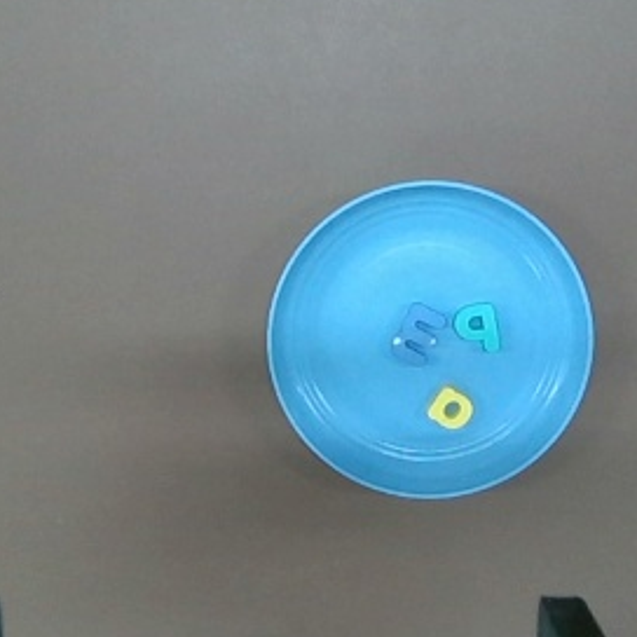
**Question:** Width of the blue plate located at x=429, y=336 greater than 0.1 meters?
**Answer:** yes

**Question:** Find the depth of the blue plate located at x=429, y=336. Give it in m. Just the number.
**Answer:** 0.568

